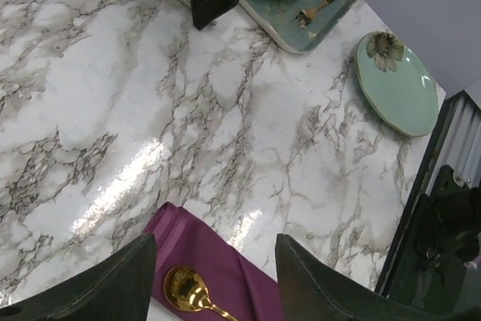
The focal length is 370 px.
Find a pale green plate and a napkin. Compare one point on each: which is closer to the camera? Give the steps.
Pale green plate: at (396, 82), depth ≈ 63.5 cm
Napkin: at (240, 288), depth ≈ 38.3 cm
Comparison: 38.3 < 63.5
Closer to the camera: napkin
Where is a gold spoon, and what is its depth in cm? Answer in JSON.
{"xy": [185, 288], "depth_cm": 34.1}
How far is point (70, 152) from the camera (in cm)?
35.5
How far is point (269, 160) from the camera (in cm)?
46.7
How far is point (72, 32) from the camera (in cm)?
39.2
